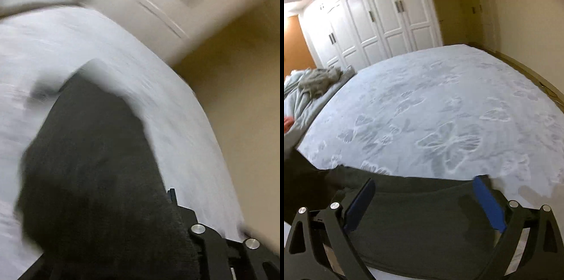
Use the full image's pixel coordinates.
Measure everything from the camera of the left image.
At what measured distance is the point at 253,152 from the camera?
6.241ft

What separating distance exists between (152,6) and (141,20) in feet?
0.693

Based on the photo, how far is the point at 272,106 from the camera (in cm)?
190.2

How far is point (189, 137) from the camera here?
29.00 inches

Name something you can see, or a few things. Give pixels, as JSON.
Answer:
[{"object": "pants", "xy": [93, 176]}]

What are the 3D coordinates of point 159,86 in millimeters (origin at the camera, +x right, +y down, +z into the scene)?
(99, -287, 898)

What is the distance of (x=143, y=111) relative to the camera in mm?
575

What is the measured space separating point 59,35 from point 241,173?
7.396ft

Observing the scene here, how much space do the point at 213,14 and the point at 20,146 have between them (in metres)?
2.255

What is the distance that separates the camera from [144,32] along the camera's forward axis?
1.810m

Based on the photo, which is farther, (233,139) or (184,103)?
(233,139)

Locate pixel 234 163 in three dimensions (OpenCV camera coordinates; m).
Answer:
(1.257, 0.299, 2.078)

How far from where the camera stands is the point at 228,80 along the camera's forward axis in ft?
9.668

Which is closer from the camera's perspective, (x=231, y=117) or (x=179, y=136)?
(x=179, y=136)

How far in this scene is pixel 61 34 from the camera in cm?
52.2

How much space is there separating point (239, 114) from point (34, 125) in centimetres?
275.8

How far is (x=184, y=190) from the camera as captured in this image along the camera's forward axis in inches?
17.95

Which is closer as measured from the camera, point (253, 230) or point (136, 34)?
point (253, 230)
